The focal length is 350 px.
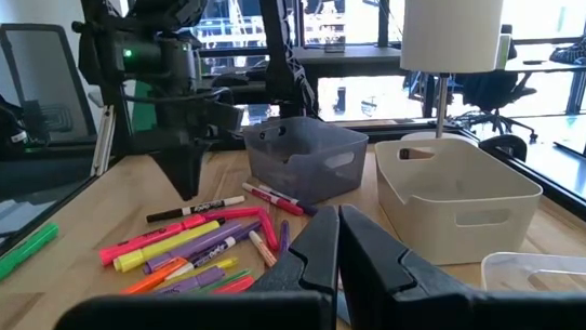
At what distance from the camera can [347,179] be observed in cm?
52.7

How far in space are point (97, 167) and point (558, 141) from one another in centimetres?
375.6

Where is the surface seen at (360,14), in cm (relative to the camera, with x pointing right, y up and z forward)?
(50.2, 111.1, 255.1)

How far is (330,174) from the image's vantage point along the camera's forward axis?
504mm

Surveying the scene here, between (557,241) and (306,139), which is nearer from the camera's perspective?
(557,241)

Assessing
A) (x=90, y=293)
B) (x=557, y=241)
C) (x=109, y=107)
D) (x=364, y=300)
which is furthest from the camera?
(x=109, y=107)

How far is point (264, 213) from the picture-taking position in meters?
0.477

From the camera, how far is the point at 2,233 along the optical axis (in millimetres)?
462

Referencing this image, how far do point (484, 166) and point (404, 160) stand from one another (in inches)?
4.29

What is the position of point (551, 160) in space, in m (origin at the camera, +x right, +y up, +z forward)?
(2.185, 0.037, 2.853)

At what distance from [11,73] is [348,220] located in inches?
84.80

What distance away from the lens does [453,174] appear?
1.684 feet

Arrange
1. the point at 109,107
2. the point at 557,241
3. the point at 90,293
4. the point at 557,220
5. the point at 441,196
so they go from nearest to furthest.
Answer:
the point at 90,293, the point at 557,241, the point at 557,220, the point at 441,196, the point at 109,107

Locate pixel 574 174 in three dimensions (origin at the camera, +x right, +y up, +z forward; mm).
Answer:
(2135, -74, 2555)

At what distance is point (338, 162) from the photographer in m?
0.506

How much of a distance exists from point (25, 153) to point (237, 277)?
2.177 ft

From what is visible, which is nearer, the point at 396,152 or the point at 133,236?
the point at 133,236

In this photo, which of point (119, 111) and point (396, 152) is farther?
point (119, 111)

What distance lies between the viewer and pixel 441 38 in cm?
51.7

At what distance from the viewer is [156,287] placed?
0.359m

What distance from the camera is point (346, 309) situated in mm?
315

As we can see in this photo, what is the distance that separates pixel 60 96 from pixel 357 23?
196.8cm

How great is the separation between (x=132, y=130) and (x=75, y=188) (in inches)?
7.23
